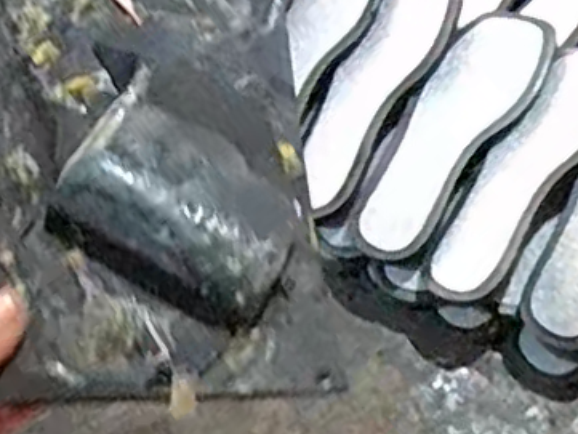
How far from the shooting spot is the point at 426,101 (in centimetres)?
71.9

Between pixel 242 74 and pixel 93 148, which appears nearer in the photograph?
pixel 93 148

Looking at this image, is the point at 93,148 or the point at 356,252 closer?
the point at 93,148

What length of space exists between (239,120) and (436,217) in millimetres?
294

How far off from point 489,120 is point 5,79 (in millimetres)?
413

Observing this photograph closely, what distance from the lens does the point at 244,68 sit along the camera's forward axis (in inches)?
17.38

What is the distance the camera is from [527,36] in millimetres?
726

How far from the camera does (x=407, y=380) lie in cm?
67.6

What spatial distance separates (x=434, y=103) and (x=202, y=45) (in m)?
0.317

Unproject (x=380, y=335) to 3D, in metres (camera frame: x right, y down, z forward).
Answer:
(0.069, 0.089, 0.689)

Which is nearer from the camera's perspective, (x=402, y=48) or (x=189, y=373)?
(x=189, y=373)

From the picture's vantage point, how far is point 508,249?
2.185ft

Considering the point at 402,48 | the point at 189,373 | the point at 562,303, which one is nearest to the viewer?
the point at 189,373

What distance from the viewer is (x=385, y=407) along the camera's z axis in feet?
2.183

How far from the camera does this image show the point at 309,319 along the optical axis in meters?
0.420

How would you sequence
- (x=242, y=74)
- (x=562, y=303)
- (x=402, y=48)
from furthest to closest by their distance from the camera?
(x=402, y=48) > (x=562, y=303) > (x=242, y=74)

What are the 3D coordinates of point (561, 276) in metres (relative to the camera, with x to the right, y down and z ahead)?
(0.195, 0.042, 0.650)

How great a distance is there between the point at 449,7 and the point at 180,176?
417 mm

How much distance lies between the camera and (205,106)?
423 mm

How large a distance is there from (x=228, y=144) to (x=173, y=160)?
27 mm

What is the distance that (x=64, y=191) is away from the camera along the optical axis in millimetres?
393

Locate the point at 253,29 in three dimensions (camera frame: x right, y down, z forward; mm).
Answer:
(-18, -95, 452)

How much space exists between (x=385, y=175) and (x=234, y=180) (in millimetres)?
307
